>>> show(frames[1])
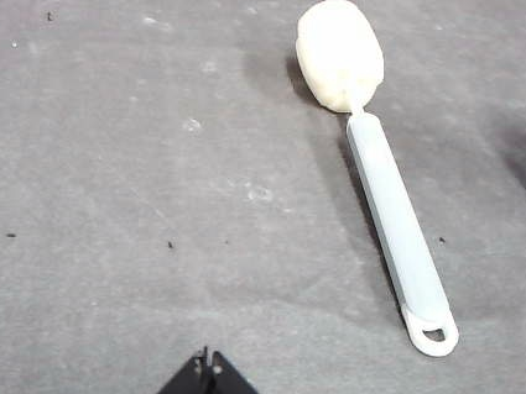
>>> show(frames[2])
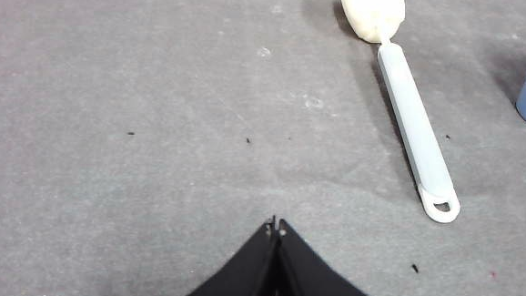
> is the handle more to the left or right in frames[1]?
Right
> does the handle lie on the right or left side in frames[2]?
Right
